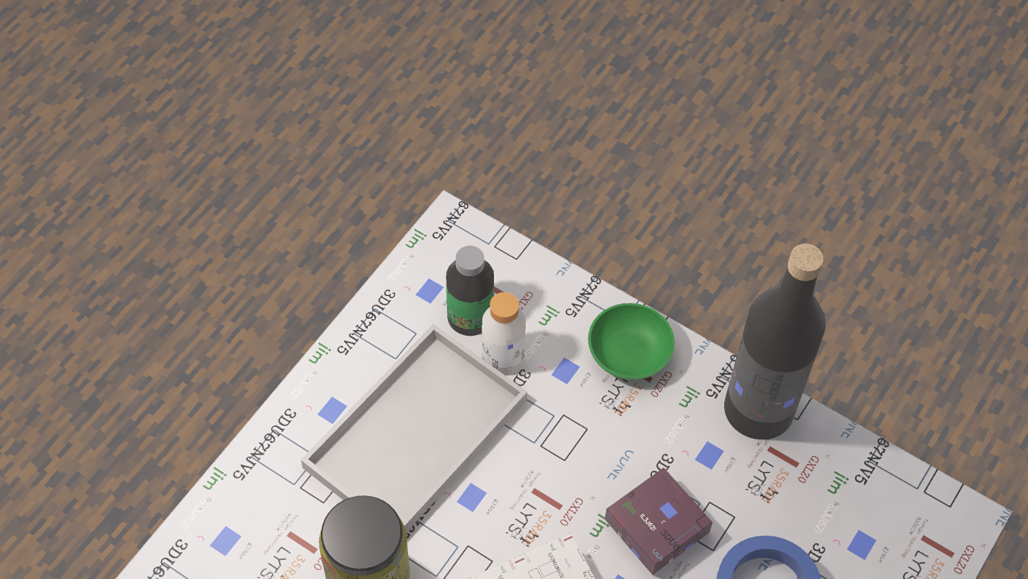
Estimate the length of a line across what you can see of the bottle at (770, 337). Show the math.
Real size ≈ 7.4 cm
Endpoints: (744, 328), (816, 353)
Size in pixels = √((816 - 744)² + (353 - 328)²) = 76 px
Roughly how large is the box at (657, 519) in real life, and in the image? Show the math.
Real size ≈ 8.1 cm
Endpoints: (632, 490), (684, 550)
Size in pixels = √((684 - 632)² + (550 - 490)²) = 79 px
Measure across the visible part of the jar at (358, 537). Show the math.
Real size ≈ 8.2 cm
Endpoints: (319, 537), (406, 537)
Size in pixels = 406 - 319 = 87 px
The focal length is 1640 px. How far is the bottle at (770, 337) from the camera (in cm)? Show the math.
Distance = focal length × real size / size in pixels = 1640 × 7.4 / 76 = 159.7 cm
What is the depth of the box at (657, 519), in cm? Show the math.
Distance = focal length × real size / size in pixels = 1640 × 8.1 / 79 = 168.2 cm
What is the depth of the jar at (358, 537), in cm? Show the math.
Distance = focal length × real size / size in pixels = 1640 × 8.2 / 87 = 154.6 cm
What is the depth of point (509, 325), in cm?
170.7
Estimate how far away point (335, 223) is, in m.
2.837
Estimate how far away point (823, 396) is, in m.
2.678
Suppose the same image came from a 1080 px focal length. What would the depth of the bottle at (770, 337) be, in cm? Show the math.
Distance = focal length × real size / size in pixels = 1080 × 7.4 / 76 = 105.2 cm
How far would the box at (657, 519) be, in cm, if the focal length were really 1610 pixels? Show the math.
Distance = focal length × real size / size in pixels = 1610 × 8.1 / 79 = 165.1 cm
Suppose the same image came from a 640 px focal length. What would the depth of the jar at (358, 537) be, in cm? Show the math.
Distance = focal length × real size / size in pixels = 640 × 8.2 / 87 = 60.3 cm
